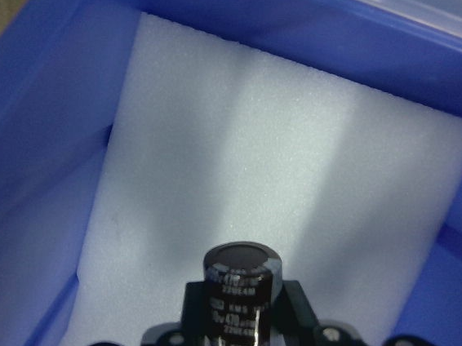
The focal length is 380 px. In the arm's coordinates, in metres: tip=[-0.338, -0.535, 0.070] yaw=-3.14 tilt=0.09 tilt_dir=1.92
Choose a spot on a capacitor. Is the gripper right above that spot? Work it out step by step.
Capacitor: at (243, 281)
Going straight down, the gripper lands at: (242, 304)
Gap right in the picture ≈ -0.003 m
Gap up in the picture ≈ 0.024 m
Picture right, in the arm's axes = (cos(yaw), sin(yaw)) = (cos(-3.14), sin(-3.14)) = (-1.000, -0.002)
Picture up, in the arm's axes = (-sin(yaw), cos(yaw)) = (0.002, -1.000)
Move = gap right × picture right + gap up × picture up = -0.003 × (-1.000, -0.002) + 0.024 × (0.002, -1.000) = (0.003, -0.024) m
Target = tip + move = (-0.338, -0.535) + (0.003, -0.024) = (-0.335, -0.559) m
Distance to move = √(0.003² + (-0.024)²) = 0.024 m
Lined up (within 0.02 m)? 0.024 ≥ 0.02, so no
